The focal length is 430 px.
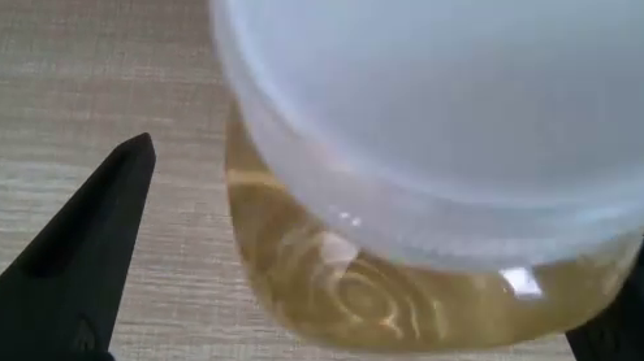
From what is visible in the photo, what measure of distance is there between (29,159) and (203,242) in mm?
100

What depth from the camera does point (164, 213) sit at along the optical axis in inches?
8.12

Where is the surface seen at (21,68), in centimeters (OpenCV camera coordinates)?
(-16.7, -6.2, 21.9)

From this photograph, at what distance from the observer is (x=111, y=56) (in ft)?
0.755

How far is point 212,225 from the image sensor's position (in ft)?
0.685

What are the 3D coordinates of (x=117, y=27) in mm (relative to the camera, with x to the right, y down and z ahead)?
(-120, -90, 238)

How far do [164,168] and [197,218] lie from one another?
0.106 ft

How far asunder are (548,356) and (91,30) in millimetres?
296

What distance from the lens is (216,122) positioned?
22.7 cm

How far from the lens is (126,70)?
229 millimetres

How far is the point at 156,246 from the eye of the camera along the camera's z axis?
20.1 centimetres

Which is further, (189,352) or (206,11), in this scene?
(206,11)

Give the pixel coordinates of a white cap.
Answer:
(454,66)

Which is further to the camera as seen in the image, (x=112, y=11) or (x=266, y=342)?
(x=112, y=11)

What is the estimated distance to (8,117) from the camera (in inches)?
8.22

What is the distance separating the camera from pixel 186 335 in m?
0.191

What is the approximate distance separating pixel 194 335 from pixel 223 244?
43 millimetres
